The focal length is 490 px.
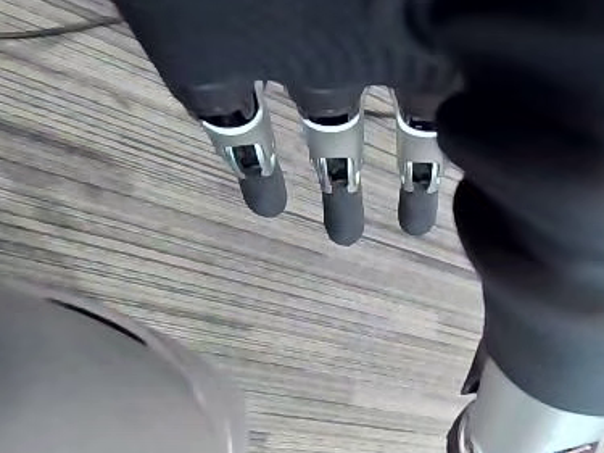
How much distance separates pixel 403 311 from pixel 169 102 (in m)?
0.38

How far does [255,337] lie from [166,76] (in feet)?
1.75

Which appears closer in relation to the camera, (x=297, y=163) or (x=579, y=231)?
(x=579, y=231)

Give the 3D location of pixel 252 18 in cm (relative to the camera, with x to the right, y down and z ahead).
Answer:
(-0.7, -3.1, 8.4)

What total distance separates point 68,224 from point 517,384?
0.56m

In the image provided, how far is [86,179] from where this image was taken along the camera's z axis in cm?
58.8

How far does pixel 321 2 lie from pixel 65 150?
0.57 metres

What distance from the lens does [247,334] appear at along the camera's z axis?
609mm

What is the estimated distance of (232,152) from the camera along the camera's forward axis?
160 mm

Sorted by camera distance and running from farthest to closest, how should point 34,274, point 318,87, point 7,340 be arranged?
point 34,274, point 7,340, point 318,87

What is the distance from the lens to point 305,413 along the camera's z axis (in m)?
0.62

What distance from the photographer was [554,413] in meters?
0.10

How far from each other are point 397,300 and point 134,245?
0.33m

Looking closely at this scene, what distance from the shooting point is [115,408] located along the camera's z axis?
21.5 centimetres

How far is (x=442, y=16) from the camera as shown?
0.217ft

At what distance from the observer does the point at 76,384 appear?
21.0cm

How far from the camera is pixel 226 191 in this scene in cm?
62.4

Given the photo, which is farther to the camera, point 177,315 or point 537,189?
point 177,315

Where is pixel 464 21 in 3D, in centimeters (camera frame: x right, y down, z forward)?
(2.1, -2.5, 6.3)

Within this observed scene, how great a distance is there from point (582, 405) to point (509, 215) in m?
0.06

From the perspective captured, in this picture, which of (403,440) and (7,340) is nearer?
(7,340)

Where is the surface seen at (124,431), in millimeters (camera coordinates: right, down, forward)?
(-73, 86, 212)

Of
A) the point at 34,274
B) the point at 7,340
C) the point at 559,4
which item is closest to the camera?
the point at 559,4
